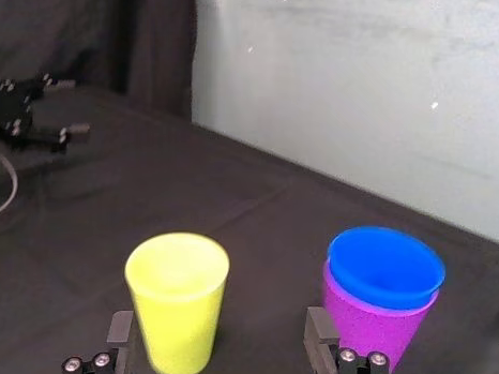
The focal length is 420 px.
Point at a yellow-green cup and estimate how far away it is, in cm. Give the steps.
Position in the image: (176, 272)
Opposite edges: (156, 371), (184, 232)
Size in pixels = √((184 - 156)² + (371 - 232)²) = 142 px
Actual size ≈ 9.7 cm
Distance from the camera = focal length · actual size / size in pixels = 420 · 9.7 / 142 = 28.7 cm
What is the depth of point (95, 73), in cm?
90.2
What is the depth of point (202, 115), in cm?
110.6
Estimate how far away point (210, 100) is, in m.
1.063
